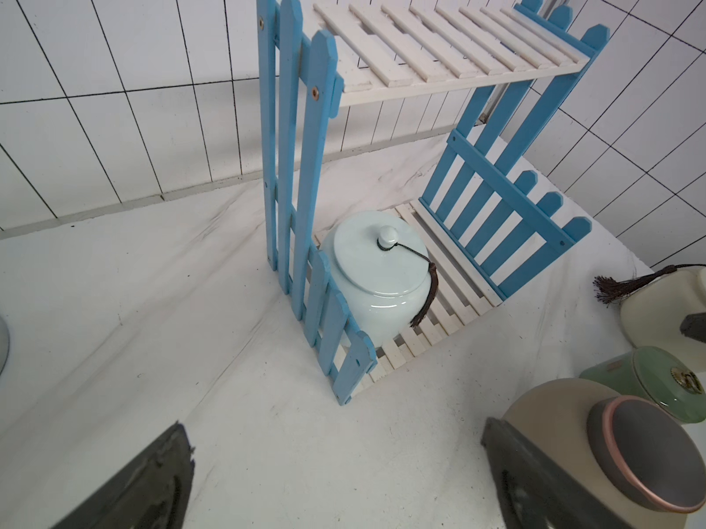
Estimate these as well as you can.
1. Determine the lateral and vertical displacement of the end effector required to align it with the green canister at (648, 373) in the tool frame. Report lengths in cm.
It's 35.9 centimetres right and 16.5 centimetres down in the gripper's frame.
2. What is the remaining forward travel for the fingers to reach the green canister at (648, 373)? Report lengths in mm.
Still 184 millimetres.
